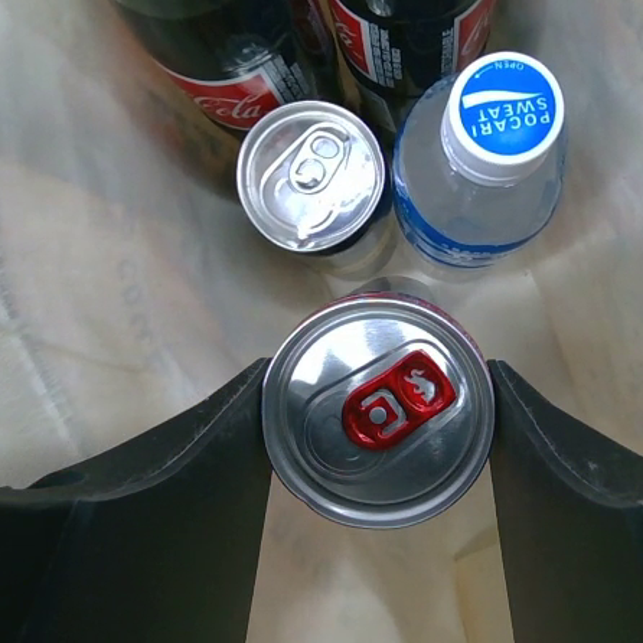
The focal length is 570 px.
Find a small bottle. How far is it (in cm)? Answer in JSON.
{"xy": [482, 146], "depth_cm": 14.2}
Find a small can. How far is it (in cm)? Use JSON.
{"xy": [312, 188], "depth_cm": 20.3}
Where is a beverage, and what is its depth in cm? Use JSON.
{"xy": [228, 22], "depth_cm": 16.2}
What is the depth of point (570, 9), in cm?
18.5
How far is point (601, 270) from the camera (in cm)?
26.0
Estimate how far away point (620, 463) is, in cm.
8.1
